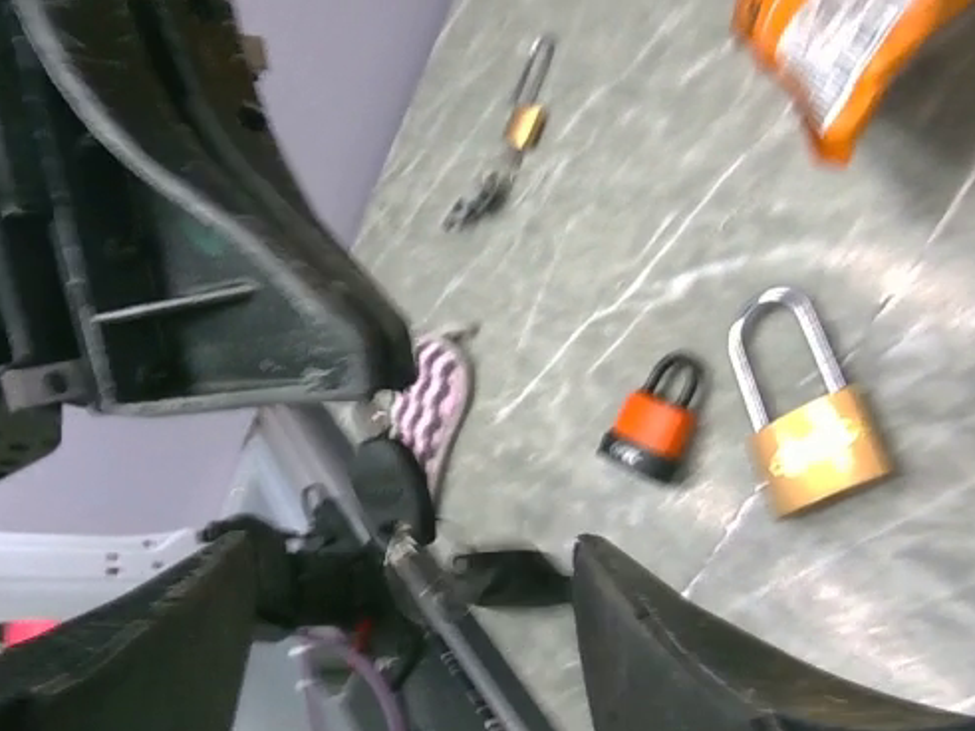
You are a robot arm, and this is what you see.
Is the orange packet at (835, 38) found on the right side of the jaws from the camera's view?
Answer:
yes
How far must I push the gripper forward so the fingertips line up with the orange packet at (835, 38)?
Answer:
26.0 cm
38 cm forward along the gripper axis — would that still leave it short of the orange padlock at (650, 436)?
Answer:
no
How far ahead, along the approach direction, is the brass padlock at (821, 451) from the gripper fingers?
Answer:
15.0 cm
left or right for the orange padlock at (650, 436)
Answer:
right
Could you work out how far sideways the hand needs to shift to line up with the brass padlock at (821, 451)?
Answer:
17.9 cm to the right
